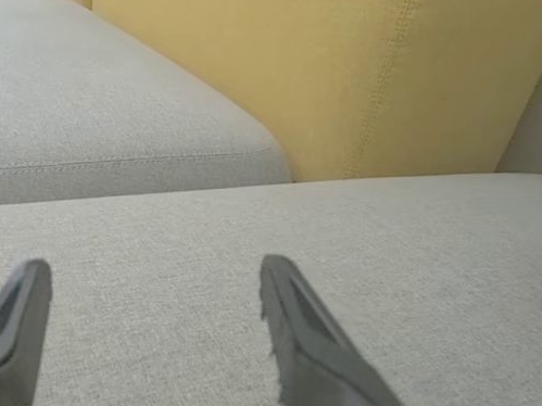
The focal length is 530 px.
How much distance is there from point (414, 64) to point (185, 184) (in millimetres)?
301

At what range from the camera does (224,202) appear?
433 mm

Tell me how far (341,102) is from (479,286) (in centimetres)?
38.5

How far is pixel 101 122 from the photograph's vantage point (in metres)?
0.591

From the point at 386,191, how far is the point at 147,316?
12.41 inches

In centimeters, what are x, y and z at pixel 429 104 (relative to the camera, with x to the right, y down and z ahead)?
(18.8, -11.9, 70.9)

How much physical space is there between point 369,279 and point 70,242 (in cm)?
19.2

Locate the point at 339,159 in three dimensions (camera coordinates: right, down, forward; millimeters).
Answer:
(85, -57, 730)

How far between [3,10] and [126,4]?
31.6 cm

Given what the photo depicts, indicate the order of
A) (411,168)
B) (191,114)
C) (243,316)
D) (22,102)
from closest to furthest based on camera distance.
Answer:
1. (243,316)
2. (22,102)
3. (191,114)
4. (411,168)

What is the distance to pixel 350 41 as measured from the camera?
0.688 metres

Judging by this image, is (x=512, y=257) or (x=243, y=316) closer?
(x=243, y=316)

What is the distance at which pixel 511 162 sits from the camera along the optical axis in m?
0.881

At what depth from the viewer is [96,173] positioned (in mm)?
545

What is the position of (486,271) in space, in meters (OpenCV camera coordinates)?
(0.143, 0.048, 0.397)

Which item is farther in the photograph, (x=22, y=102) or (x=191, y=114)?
(x=191, y=114)

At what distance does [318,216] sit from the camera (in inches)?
17.08

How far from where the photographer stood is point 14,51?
742 mm

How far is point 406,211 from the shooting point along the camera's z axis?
0.476 m

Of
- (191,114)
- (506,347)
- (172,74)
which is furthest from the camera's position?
(172,74)

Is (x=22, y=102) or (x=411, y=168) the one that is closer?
(x=22, y=102)

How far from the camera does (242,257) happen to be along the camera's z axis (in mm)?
345

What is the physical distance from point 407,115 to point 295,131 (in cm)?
14.5
